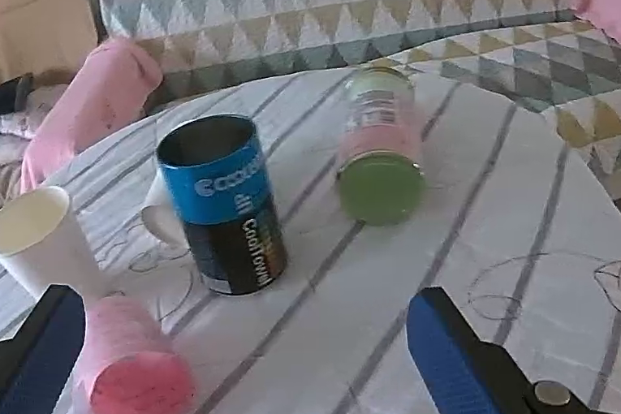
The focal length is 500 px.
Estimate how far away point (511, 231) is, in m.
0.310
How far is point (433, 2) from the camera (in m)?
1.338
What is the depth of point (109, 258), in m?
0.404
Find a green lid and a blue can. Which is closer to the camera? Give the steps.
Green lid: at (381, 188), depth ≈ 34.1 cm
Blue can: at (213, 162), depth ≈ 28.4 cm
Comparison: 28.4 < 34.1
Closer to the camera: blue can
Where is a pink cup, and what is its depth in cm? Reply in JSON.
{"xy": [132, 382], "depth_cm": 24.7}
